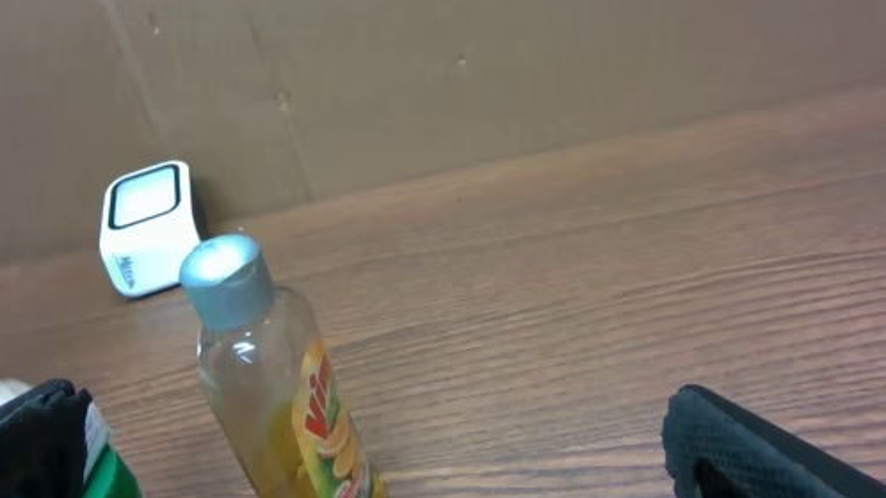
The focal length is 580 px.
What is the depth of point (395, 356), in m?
0.386
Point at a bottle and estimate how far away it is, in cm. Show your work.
Position in the image: (278, 406)
Edge pixels: (213, 413), (329, 367)
Span in the image = √((329 - 213)² + (413 - 367)²) = 125 px
Real span ≈ 4.8 cm
Depth = focal length · real span / span in the image = 580 · 4.8 / 125 = 22.3 cm
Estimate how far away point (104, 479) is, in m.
0.239
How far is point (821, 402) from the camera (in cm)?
27.6
